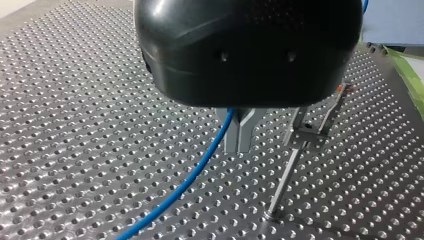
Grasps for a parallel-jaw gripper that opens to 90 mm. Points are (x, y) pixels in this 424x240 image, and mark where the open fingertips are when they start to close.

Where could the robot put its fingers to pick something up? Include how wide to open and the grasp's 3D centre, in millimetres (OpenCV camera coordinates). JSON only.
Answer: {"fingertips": [[284, 113], [348, 124]], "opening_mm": 51, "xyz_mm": [80, -8, 240]}

